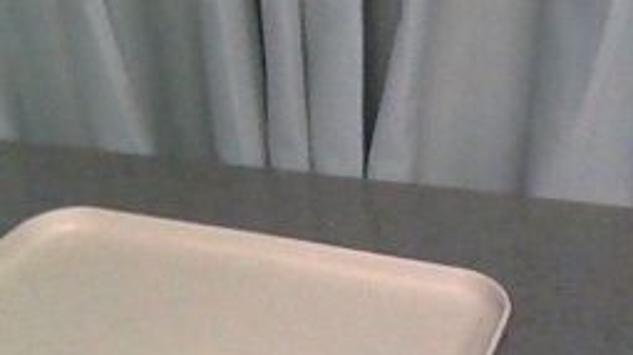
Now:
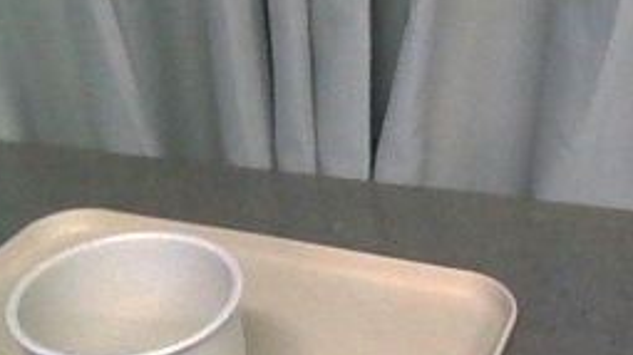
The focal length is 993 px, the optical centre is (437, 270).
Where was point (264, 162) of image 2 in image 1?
[257, 160]
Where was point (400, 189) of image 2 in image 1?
[394, 187]
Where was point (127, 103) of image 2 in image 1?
[121, 101]
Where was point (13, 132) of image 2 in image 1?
[6, 131]
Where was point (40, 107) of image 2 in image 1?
[34, 106]
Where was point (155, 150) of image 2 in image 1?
[148, 148]
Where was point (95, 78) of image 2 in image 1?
[88, 76]
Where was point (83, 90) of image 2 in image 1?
[76, 89]
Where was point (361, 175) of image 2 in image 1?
[354, 172]
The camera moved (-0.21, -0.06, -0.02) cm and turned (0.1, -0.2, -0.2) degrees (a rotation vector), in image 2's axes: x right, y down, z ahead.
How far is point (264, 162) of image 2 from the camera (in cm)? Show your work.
In image 1: (257, 160)
Lens distortion: small
Without the rotation = (257, 160) rotated by (-0.1, 0.2, 0.2) degrees = (261, 161)
Disparity in x = 261 - 264 = -3 px, too small to triangulate
Depth: about 69.1 cm
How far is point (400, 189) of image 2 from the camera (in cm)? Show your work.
In image 1: (394, 187)
Lens distortion: small
Without the rotation = (394, 187) rotated by (-0.1, 0.2, 0.2) degrees = (398, 189)
Disparity in x = 398 - 400 = -2 px, too small to triangulate
Depth: about 66.6 cm
